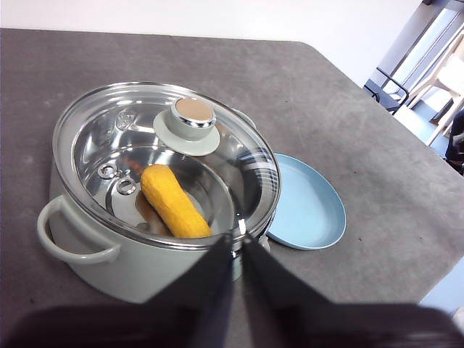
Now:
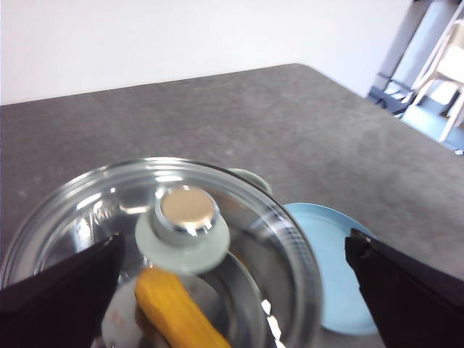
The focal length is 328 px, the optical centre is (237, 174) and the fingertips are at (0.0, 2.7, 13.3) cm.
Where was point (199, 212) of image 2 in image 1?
[202, 117]
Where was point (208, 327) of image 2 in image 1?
[193, 208]
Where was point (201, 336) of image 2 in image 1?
[187, 212]
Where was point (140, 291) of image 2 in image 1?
[145, 178]
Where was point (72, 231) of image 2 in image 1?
[102, 123]
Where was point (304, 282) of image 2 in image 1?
[268, 191]
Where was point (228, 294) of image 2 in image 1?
[210, 202]
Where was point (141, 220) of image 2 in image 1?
[159, 118]
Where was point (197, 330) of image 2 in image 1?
[185, 208]
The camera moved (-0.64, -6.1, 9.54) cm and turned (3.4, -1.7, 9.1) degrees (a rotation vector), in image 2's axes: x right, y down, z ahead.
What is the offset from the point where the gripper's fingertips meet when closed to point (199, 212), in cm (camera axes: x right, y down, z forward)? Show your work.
In image 1: (202, 117)
Lens distortion: small
With the camera's turn undone = (202, 117) rotated by (-3.4, 1.7, -9.1) degrees = (205, 142)
Parallax in y = 142 - 212 = -70 px
Pixels from centre = 142 - 174 = -32 px
Depth = (focal length · move down - pixels from centre · move ahead) / parallax = (328 · (-6.1) - (-32) · 9.54) / (-70) = (-2000.8 - (-305.28)) / (-70) = -1695.52 / (-70) = 24.2 cm
Right of the camera = (x - centre x) · depth / focal length = (199 - 237) · 24.2 / 328 = -2.8 cm
Down from the camera = (y - centre y) · depth / focal length = (212 - 174) · 24.2 / 328 = 2.8 cm
Offset = (right, down, depth) - fingertips = (-2.8, 2.8, 24.2) - (0.0, 2.7, 13.3) = (-2.8, 0.1, 10.9) cm
Would the fingertips close on that exact spot? no
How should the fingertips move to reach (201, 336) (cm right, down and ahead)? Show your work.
In image 1: (187, 212)
Lens distortion: small
With the camera's turn undone = (187, 212) rotated by (-3.4, 1.7, -9.1) degrees = (205, 238)
Parallax in y = 238 - 336 = -98 px
Pixels from centre = 238 - 174 = 64 px
Depth = (focal length · move down - pixels from centre · move ahead) / parallax = (328 · (-6.1) - 64 · 9.54) / (-98) = (-2000.8 - 610.56) / (-98) = -2611.36 / (-98) = 26.6 cm
Right of the camera = (x - centre x) · depth / focal length = (201 - 237) · 26.6 / 328 = -2.9 cm
Down from the camera = (y - centre y) · depth / focal length = (336 - 174) · 26.6 / 328 = 13.1 cm
Offset = (right, down, depth) - fingertips = (-2.9, 13.1, 26.6) - (0.0, 2.7, 13.3) = (-2.9, 10.4, 13.3) cm
Would the fingertips close on that exact spot? no
